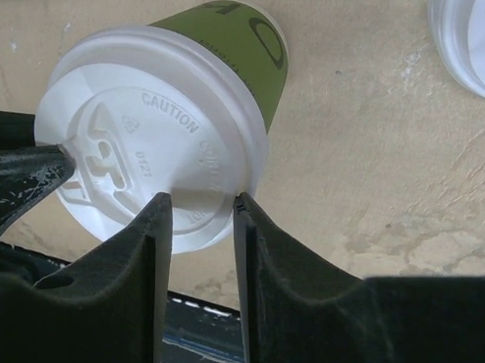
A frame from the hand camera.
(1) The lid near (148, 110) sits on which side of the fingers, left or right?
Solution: left
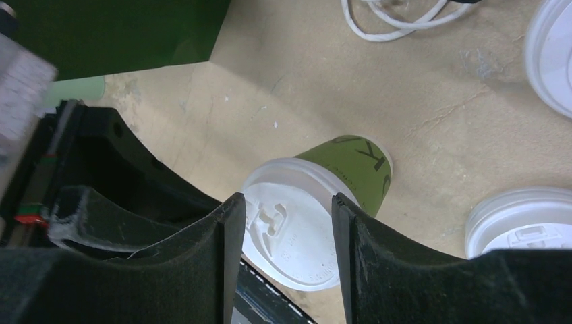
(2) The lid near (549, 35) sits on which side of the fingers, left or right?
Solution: right
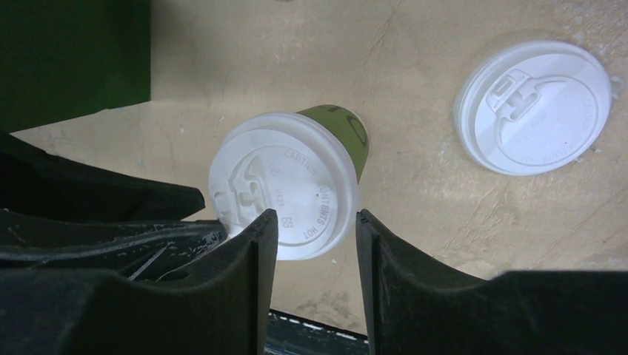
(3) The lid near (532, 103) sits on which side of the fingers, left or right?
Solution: right
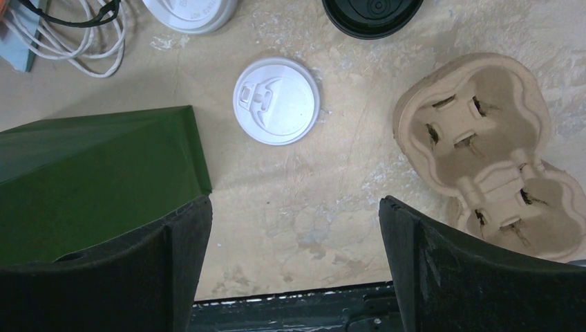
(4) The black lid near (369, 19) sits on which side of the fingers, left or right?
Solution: right
